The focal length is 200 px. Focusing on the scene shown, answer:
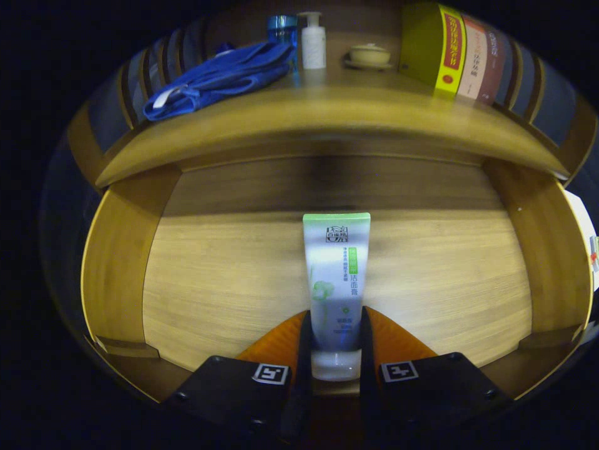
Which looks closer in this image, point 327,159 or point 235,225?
point 235,225

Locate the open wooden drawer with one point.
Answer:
(115, 275)

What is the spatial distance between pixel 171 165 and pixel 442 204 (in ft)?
1.226

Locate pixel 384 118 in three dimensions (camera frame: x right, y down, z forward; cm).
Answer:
(4.6, -7.4, 9.8)

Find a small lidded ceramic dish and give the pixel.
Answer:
(368, 56)

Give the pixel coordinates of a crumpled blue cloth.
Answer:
[218, 78]

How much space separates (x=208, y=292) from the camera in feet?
0.579

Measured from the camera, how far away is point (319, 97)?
0.127 metres

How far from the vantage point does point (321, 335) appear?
0.108 meters

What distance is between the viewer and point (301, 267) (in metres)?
0.176

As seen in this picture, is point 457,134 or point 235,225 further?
point 235,225

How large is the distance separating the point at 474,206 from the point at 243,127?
26.0 cm

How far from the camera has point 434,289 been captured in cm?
14.4

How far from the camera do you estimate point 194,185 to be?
0.258 metres

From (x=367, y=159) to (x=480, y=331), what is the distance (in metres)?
0.264

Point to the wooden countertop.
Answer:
(331, 115)

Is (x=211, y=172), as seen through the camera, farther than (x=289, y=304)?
Yes

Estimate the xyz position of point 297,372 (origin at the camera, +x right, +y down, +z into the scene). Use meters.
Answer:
(-0.005, 0.070, 0.064)

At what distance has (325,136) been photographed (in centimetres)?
10.3

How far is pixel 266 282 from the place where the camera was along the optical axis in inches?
6.86

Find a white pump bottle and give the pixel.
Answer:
(313,40)

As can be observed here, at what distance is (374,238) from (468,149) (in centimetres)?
12.0
